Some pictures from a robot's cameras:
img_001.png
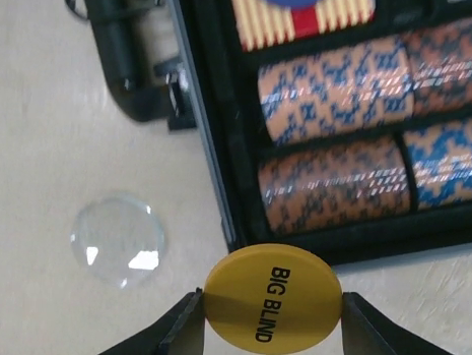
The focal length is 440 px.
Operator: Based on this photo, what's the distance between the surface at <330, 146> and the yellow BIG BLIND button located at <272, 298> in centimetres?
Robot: 10.0 cm.
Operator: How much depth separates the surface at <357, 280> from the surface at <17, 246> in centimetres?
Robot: 4.7 cm.
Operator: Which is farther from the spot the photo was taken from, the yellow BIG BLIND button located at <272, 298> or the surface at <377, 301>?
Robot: The surface at <377, 301>.
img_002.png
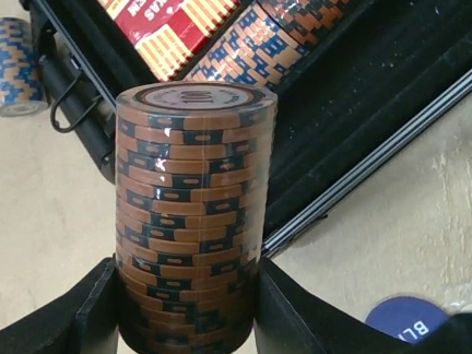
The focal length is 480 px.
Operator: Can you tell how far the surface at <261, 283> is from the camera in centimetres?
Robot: 12.7 cm.
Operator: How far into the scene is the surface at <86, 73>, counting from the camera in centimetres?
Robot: 27.3 cm.
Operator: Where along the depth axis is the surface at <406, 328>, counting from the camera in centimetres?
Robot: 25.0 cm.
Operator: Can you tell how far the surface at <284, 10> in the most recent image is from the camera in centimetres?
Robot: 22.3 cm.
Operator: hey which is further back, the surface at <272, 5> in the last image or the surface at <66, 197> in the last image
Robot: The surface at <66, 197> in the last image.
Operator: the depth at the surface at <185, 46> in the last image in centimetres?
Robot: 26.9 cm.
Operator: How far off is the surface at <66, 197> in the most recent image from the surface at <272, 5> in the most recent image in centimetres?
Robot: 22.0 cm.
